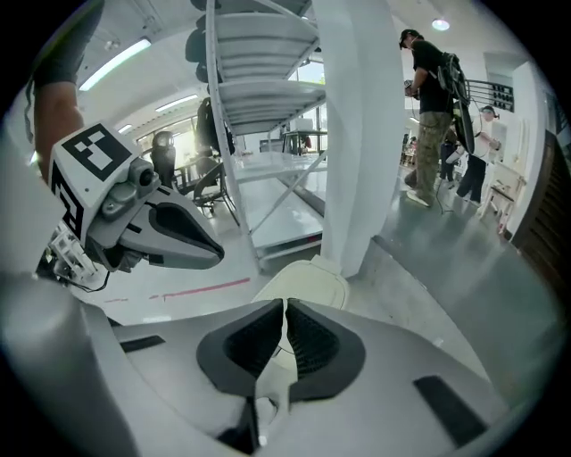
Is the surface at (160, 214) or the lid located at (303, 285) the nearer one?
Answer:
surface at (160, 214)
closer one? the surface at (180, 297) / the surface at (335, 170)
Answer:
surface at (335, 170)
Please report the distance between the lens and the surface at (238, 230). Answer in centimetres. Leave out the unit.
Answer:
142
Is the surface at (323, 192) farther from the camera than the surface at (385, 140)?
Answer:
Yep
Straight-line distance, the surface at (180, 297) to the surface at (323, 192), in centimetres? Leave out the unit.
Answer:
145
